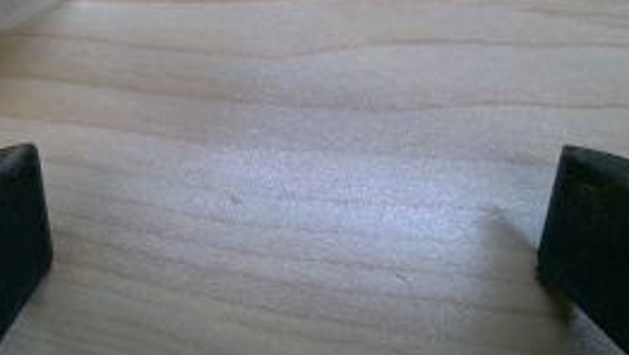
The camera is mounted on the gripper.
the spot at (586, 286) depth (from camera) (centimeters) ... 8.4
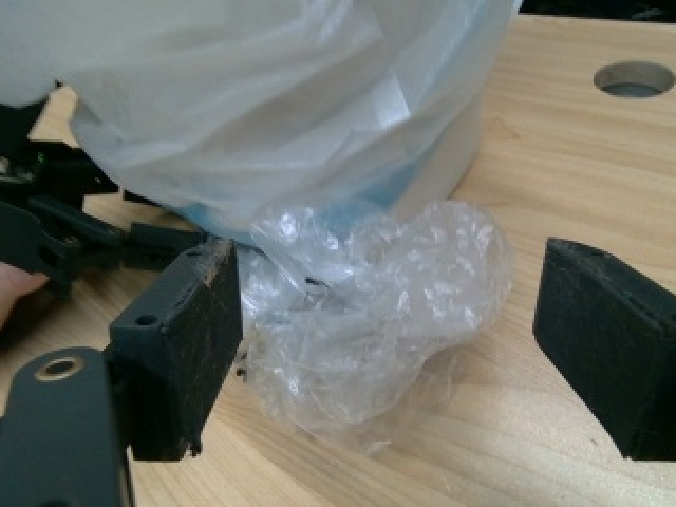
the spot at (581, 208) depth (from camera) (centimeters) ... 24.4
